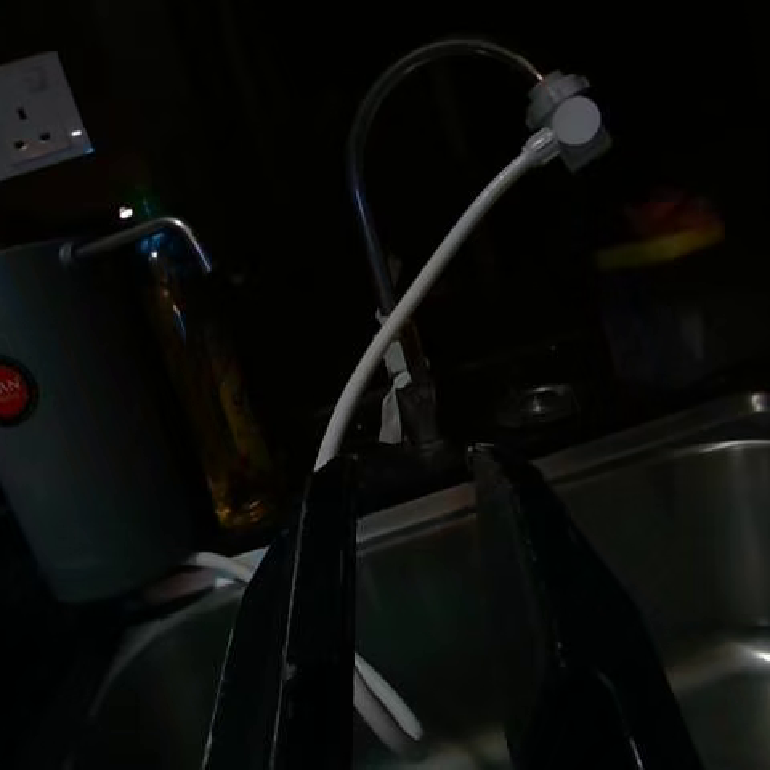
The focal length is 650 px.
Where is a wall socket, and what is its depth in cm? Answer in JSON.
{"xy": [21, 108], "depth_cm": 53.1}
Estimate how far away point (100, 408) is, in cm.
42.4
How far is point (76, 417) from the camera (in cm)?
41.7
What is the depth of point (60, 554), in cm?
42.7
